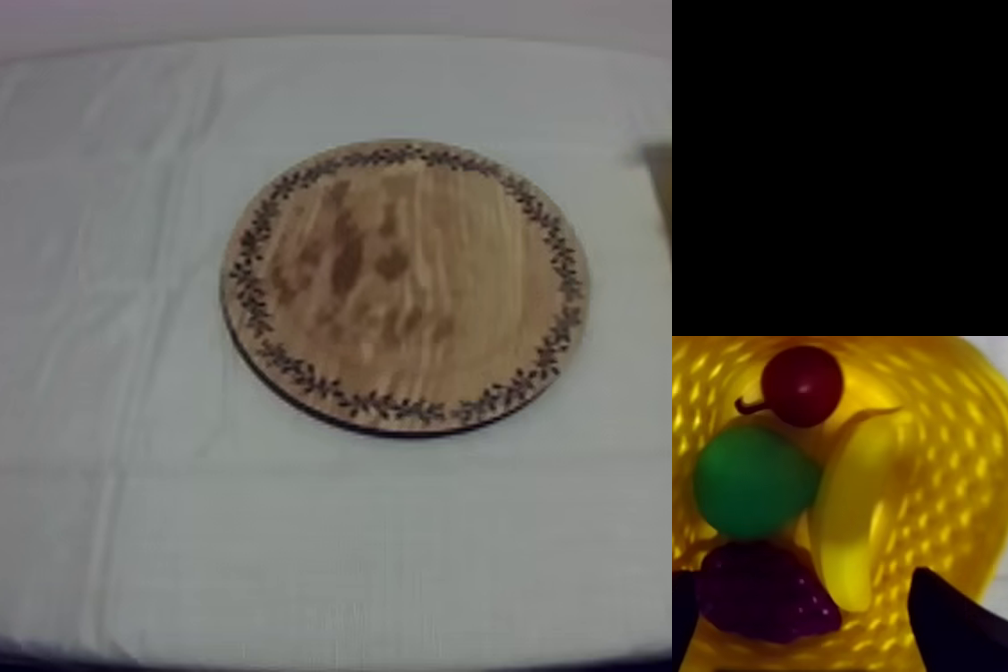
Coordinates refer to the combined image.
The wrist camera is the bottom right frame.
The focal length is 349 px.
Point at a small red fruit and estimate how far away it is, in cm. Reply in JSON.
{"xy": [802, 384], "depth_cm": 16.8}
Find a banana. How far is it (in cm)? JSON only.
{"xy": [860, 515], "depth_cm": 21.1}
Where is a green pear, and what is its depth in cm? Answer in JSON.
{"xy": [751, 482], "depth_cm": 16.9}
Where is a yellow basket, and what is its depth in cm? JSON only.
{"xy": [954, 453], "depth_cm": 19.3}
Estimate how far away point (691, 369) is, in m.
0.14
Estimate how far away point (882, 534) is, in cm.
23.8
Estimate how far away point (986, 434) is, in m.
0.16
